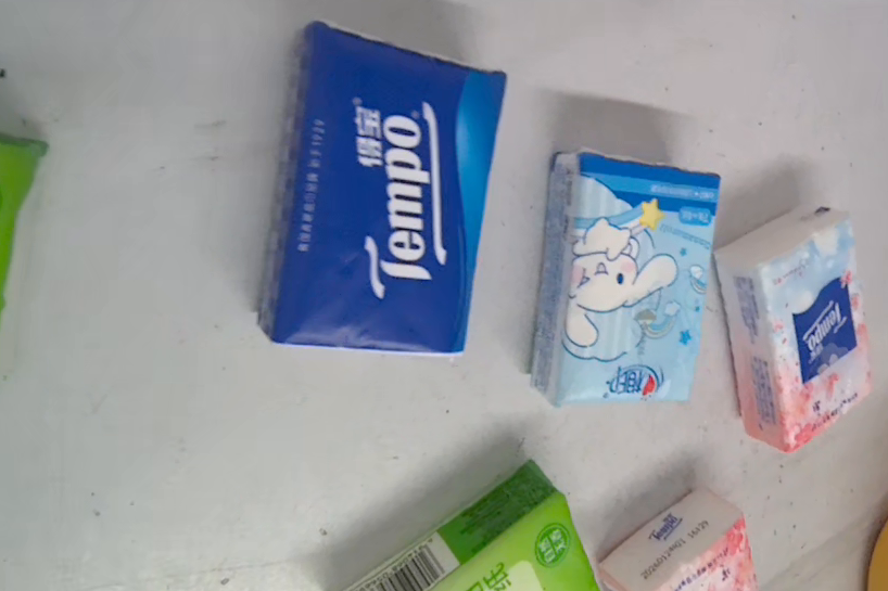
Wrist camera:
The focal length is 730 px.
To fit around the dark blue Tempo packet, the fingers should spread 5.1cm.
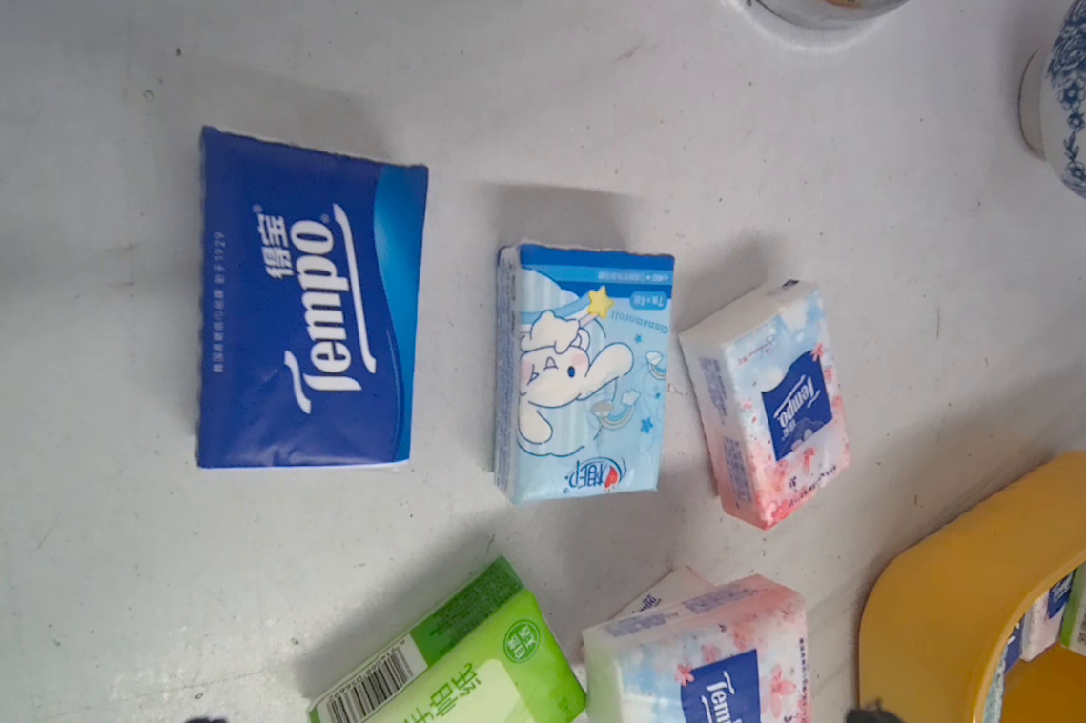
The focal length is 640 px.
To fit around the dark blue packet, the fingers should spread 5.0cm.
